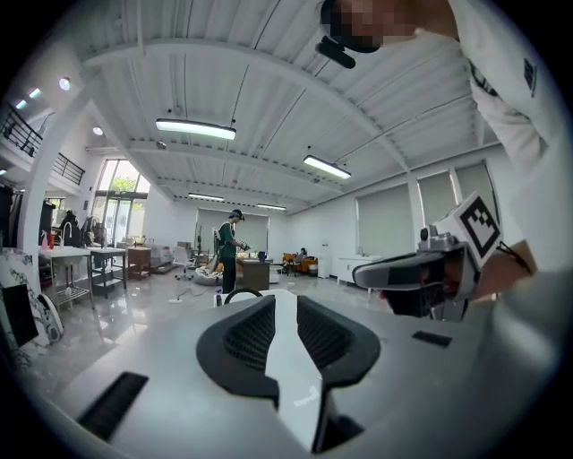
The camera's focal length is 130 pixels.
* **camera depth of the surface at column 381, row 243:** 3154 mm
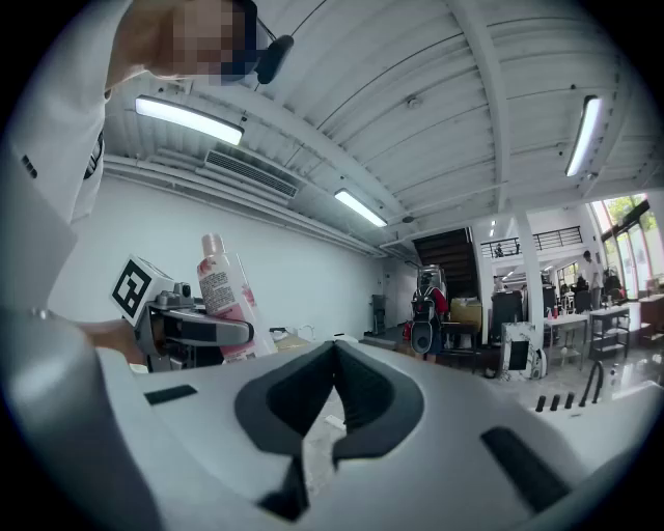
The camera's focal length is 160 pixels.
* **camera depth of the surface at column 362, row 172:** 1899 mm
